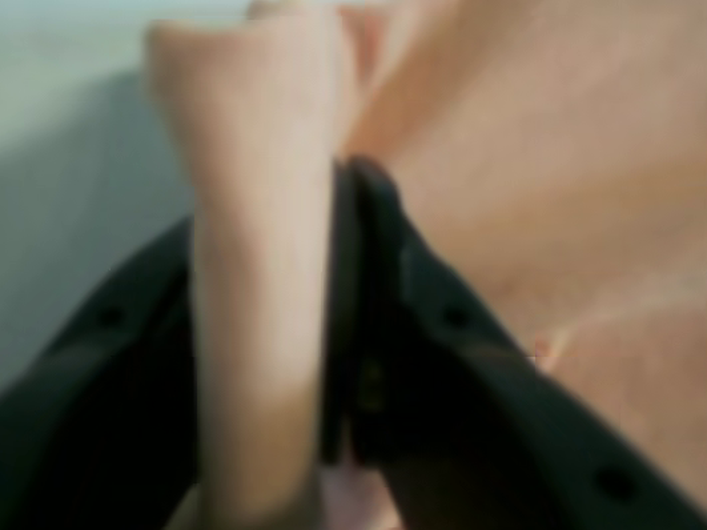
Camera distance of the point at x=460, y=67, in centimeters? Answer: Roughly 12.8 cm
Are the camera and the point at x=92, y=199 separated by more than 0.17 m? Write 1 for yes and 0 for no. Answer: 0
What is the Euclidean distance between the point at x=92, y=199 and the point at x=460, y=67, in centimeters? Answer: Roughly 7.0 cm
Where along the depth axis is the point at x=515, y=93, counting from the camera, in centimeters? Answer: Roughly 13.0 cm
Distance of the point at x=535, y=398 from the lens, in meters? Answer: Roughly 0.074 m
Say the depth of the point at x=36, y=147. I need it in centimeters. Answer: Roughly 12.8 cm
